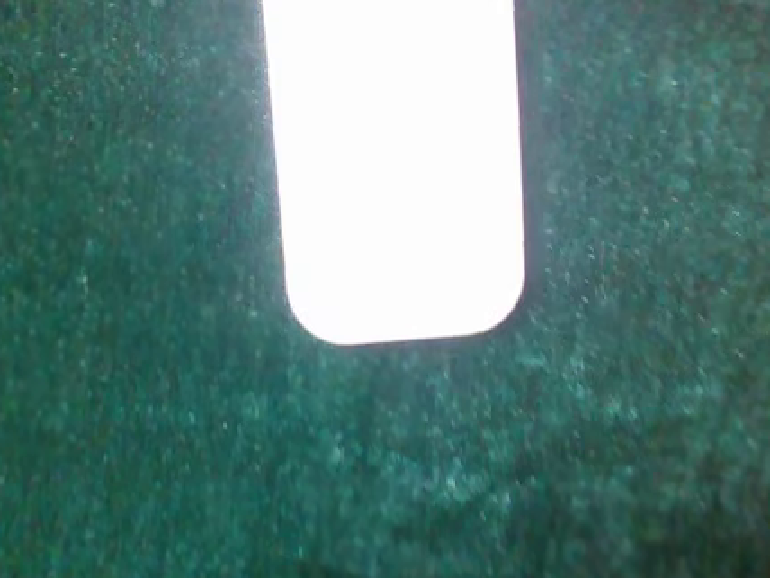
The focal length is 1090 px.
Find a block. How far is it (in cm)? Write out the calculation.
Location: (396, 112)
Edge pixels: (272, 123), (518, 105)
Apparent size = sqrt((518 - 272)^2 + (123 - 105)^2) = 247 px
True size ≈ 6.7 cm
Distance = focal length * true size / apparent size = 1090 * 6.7 / 247 = 29.6 cm
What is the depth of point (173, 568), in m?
0.315
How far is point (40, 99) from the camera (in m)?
0.303
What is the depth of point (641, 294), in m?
0.312
